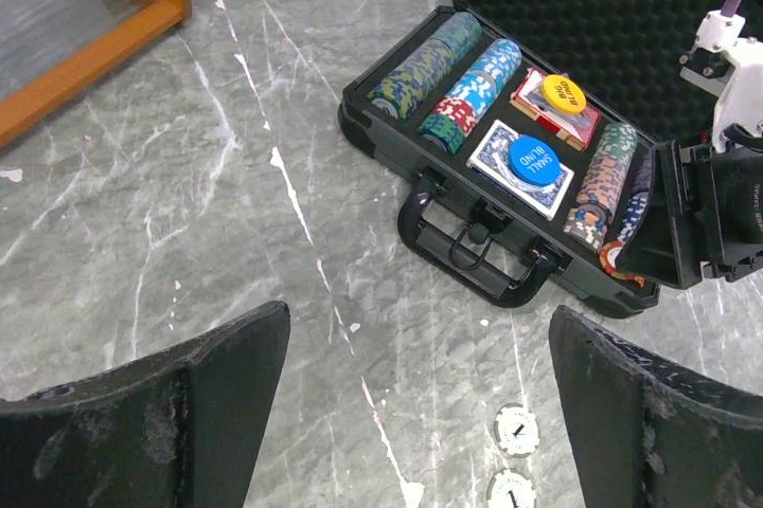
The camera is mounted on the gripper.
<question>Estimate the straight-line distance from the gripper tips to the yellow button at (x=565, y=94). (Unit: centimetres)</question>
<answer>38.4</answer>
<question>Tell me the along-axis distance from the gripper's tips to the blue button at (x=532, y=161). (Unit: centimetres)</question>
<answer>23.6</answer>
<question>lateral offset of the blue button at (x=532, y=161) from the gripper fingers in centimetres? Count left as positive.</question>
<answer>-8.8</answer>
